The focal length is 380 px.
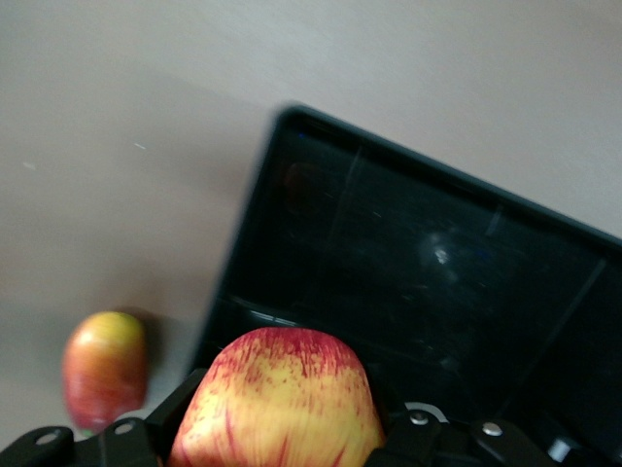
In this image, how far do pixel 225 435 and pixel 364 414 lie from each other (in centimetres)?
4.0

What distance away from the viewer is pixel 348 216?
1.032 ft

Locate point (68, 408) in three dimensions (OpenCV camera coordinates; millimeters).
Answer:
(-201, 140, 306)

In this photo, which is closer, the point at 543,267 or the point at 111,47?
the point at 111,47

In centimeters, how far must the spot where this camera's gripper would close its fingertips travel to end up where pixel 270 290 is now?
17.4

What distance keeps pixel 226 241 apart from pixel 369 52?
186mm

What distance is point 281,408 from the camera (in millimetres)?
102

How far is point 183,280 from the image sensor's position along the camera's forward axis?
1.084 ft

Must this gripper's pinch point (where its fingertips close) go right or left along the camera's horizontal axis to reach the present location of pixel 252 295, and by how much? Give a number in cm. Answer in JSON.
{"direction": "left", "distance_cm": 4.5}

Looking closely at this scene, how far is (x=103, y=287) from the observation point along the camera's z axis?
33.0 centimetres

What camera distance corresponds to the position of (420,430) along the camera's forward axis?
0.346 ft

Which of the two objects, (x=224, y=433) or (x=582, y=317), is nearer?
(x=224, y=433)

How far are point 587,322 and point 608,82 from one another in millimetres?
200

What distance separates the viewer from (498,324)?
35.4cm

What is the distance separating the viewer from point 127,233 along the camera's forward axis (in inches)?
12.36

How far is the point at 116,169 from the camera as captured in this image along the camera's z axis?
29.7 centimetres

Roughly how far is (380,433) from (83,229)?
0.299m

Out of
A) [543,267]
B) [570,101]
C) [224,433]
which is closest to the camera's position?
[224,433]

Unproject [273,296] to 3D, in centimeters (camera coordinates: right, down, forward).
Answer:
(-3.6, 5.2, 33.7)

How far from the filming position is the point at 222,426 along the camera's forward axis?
99mm

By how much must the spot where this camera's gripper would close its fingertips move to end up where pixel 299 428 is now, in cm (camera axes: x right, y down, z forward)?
(0.7, -1.2, -6.5)

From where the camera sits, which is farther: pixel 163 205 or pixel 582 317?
pixel 582 317

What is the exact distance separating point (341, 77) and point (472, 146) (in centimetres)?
11.7

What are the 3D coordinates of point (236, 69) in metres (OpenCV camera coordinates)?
(-0.057, -0.123, 0.275)

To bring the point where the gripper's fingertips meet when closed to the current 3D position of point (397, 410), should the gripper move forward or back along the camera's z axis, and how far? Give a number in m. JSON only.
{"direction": "back", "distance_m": 0.046}

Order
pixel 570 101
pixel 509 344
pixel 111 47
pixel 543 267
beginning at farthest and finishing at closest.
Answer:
1. pixel 509 344
2. pixel 543 267
3. pixel 570 101
4. pixel 111 47

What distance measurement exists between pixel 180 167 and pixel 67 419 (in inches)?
11.40
